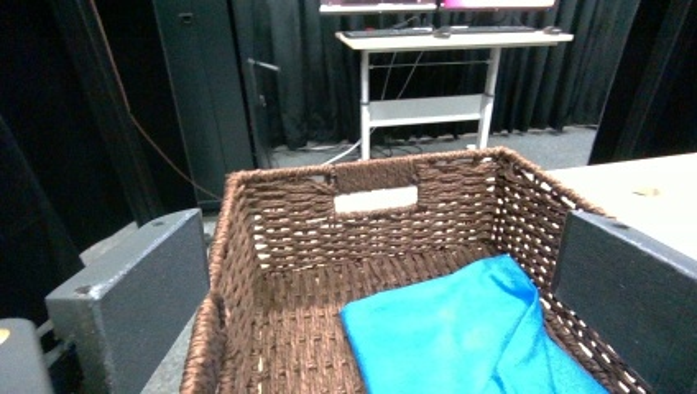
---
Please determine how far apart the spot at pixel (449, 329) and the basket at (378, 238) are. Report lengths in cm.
11.6
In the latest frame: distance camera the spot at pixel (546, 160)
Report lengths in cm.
220.3
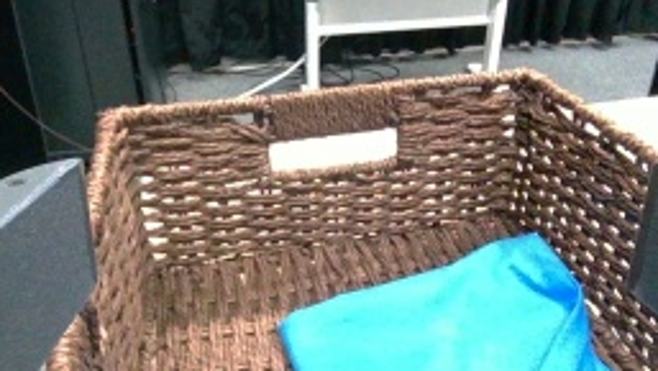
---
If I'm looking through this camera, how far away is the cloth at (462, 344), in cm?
29.4
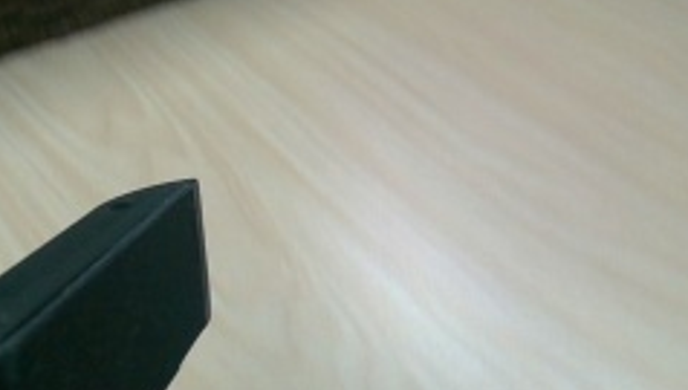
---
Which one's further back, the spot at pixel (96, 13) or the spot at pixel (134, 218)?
spot at pixel (96, 13)
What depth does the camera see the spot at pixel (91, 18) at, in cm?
35.6
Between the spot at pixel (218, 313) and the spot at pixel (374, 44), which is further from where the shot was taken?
spot at pixel (374, 44)
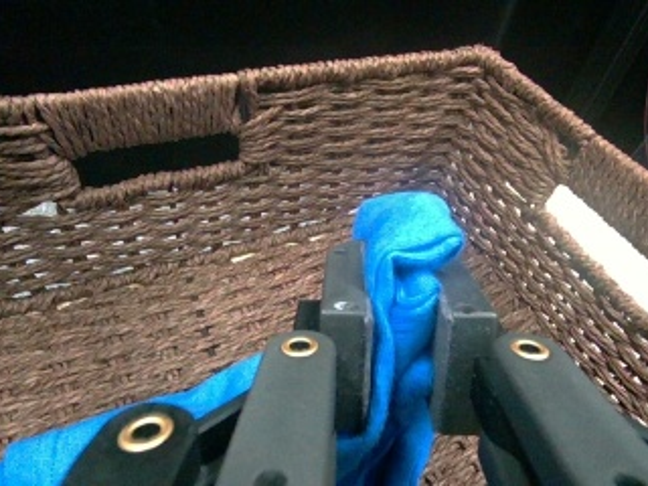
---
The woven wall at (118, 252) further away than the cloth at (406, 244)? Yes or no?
Yes
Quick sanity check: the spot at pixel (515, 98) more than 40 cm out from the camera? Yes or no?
No
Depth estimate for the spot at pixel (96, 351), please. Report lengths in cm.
23.7
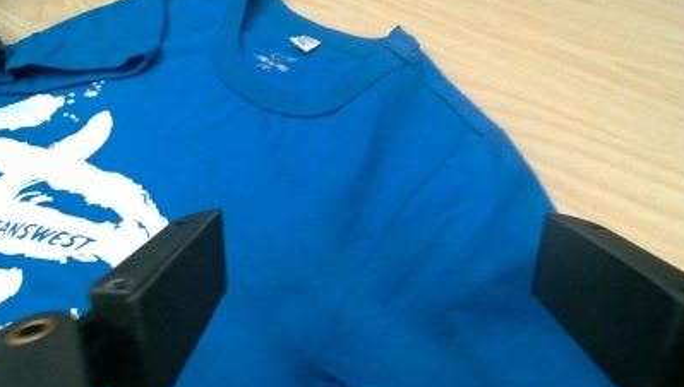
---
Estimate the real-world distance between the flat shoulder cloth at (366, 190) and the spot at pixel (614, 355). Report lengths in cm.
10.2
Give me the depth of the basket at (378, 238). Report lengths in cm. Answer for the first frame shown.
36.5
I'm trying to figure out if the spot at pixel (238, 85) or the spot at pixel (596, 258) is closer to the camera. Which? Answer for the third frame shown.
spot at pixel (596, 258)
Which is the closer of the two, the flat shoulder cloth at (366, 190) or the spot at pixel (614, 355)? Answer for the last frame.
spot at pixel (614, 355)
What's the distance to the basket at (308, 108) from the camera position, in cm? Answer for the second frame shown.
32.3
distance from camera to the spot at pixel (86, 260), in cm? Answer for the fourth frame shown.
24.8
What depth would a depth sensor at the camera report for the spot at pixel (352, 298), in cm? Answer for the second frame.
31.6
